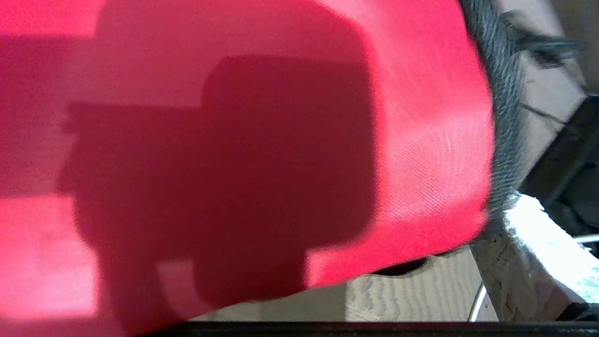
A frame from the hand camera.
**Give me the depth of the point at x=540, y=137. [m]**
Around 0.365 m.

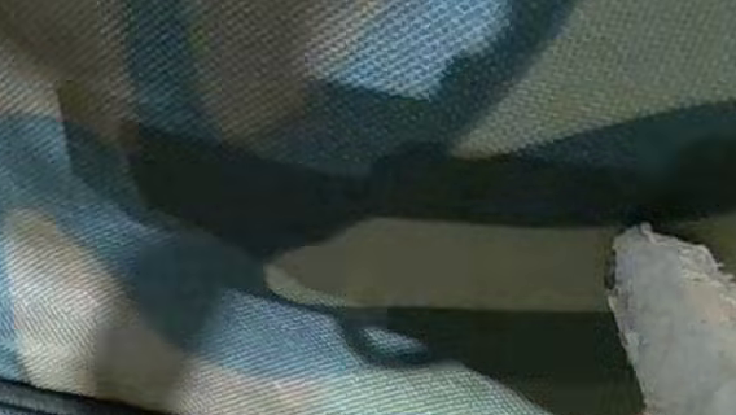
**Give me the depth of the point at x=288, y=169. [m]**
Around 0.142 m.

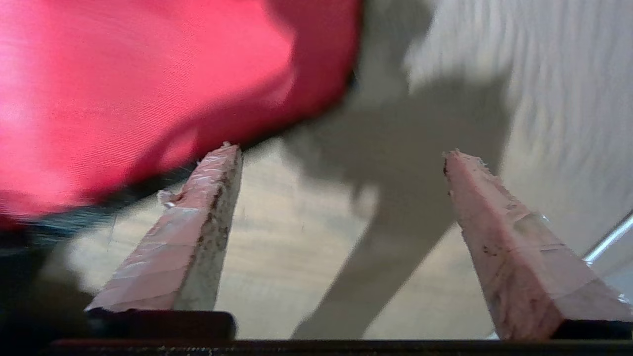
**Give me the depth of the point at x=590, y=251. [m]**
Around 0.398 m.

